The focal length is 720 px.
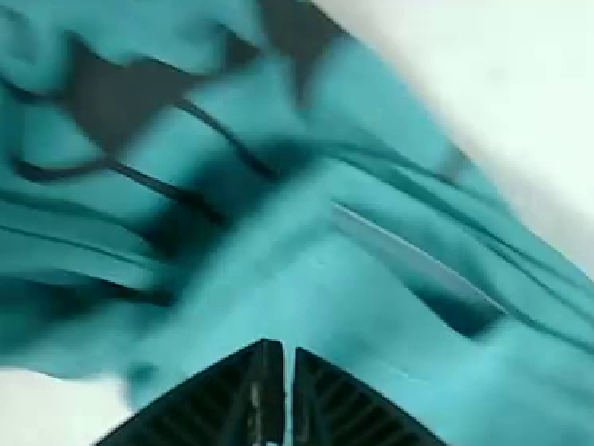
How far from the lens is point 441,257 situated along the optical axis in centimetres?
17.1

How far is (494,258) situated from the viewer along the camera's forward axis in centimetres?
17.2

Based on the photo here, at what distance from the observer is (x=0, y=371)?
0.641 ft

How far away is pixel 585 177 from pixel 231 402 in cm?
11.2

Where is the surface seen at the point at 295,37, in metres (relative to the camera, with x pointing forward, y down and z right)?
(0.165, -0.042, 0.000)

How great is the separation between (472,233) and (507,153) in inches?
0.88

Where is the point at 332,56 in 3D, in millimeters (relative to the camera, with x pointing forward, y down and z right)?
(165, -38, 8)

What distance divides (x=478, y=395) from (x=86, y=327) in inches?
3.83

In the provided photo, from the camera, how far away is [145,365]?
17.7cm

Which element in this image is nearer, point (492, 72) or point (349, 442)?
point (349, 442)

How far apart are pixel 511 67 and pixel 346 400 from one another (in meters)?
0.10

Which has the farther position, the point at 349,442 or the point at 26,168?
the point at 26,168

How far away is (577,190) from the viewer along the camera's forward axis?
0.18 m

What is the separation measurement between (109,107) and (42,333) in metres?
0.05

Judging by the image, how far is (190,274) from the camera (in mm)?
169

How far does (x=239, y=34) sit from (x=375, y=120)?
0.119 feet

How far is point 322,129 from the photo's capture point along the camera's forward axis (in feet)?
0.56

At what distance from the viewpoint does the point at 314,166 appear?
167 mm

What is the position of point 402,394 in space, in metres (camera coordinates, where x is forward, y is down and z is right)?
(0.177, 0.043, 0.026)

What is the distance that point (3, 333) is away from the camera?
165 mm

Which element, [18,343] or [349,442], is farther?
[18,343]
